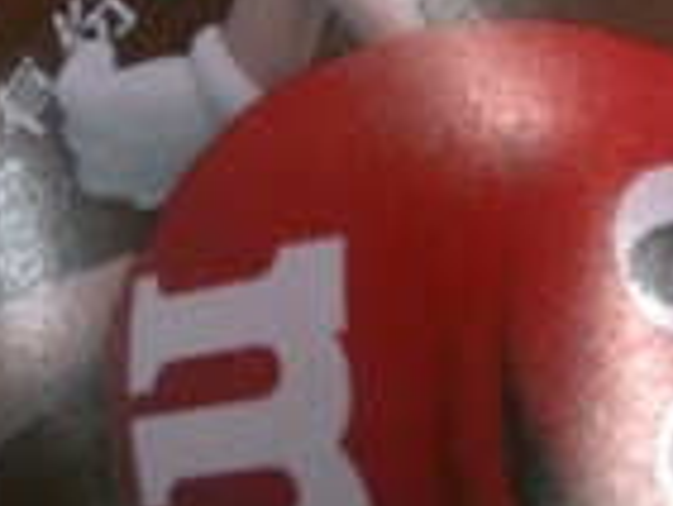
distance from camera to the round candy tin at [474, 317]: 42 mm.
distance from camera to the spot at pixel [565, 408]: 42 mm.
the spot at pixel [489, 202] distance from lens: 43 mm.
